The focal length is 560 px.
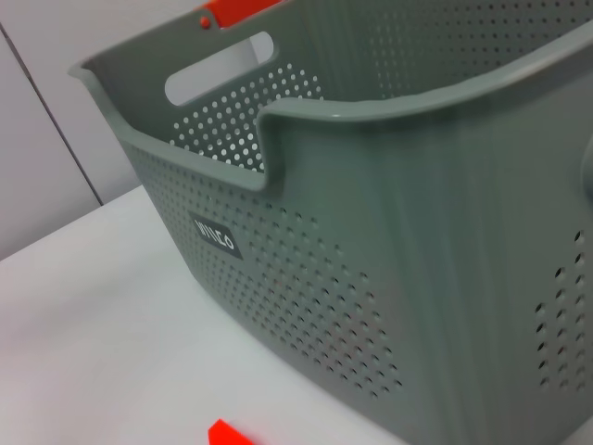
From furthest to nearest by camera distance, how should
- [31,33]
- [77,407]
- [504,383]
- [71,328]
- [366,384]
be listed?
[31,33]
[71,328]
[77,407]
[366,384]
[504,383]

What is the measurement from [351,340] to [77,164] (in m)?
0.548

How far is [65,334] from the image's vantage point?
18.66 inches

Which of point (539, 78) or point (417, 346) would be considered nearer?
point (539, 78)

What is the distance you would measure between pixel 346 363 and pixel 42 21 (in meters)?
0.557

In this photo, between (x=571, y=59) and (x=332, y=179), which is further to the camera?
(x=332, y=179)

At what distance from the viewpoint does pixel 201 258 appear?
1.241 feet

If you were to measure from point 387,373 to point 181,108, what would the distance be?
303mm

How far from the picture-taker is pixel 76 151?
2.264 ft

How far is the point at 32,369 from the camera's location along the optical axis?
44.7 centimetres

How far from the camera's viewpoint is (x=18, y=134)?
650mm

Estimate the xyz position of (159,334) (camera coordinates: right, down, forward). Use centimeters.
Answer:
(-10.9, 8.3, 43.3)

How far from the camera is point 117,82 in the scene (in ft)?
1.389

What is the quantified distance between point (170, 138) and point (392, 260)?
1.028 feet

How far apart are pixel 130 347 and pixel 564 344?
313 millimetres

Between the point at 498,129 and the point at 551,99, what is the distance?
0.018 meters

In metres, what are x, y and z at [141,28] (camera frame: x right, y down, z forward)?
(-0.196, -0.241, 0.690)

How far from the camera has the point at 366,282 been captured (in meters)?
0.214

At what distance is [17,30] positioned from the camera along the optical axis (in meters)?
0.619

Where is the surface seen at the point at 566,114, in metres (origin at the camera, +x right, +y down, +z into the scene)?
(0.079, -0.033, 0.169)

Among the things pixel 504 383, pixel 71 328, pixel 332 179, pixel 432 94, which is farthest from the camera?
pixel 71 328

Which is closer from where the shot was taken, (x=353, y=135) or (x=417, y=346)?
(x=353, y=135)

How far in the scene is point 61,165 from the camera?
2.250 feet
